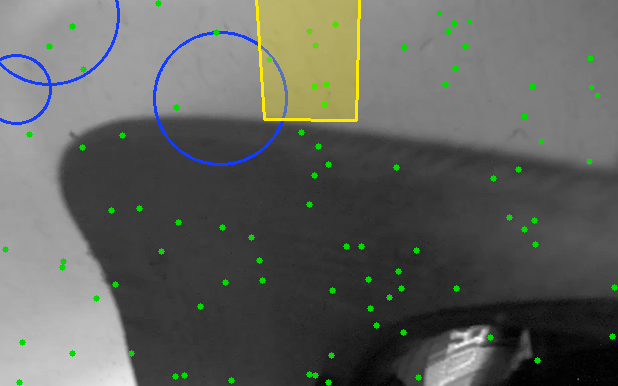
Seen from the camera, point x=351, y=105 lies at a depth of 0.09 m.
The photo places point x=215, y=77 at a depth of 0.09 m.
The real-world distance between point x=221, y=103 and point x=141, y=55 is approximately 0.02 m.
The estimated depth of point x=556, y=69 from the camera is 0.08 m.
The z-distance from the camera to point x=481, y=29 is 0.08 m.
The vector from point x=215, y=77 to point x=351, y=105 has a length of 0.03 m.
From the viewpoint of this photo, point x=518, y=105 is 0.09 m away.
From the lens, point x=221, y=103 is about 0.09 m away.
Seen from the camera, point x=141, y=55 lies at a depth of 0.09 m.
